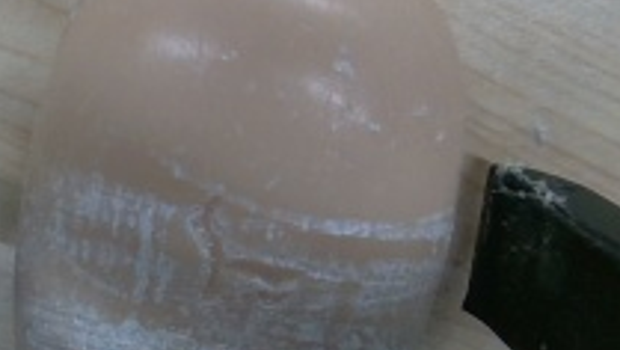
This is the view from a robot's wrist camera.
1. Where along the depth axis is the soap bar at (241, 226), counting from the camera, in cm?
It's roughly 7.2 cm from the lens.
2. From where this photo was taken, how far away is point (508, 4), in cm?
Its depth is about 10.0 cm.
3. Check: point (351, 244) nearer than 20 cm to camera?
yep
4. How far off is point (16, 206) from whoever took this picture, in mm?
I'd estimate 101 mm.
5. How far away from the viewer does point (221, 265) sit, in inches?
Around 2.9 in.
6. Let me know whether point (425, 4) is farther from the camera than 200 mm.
nope
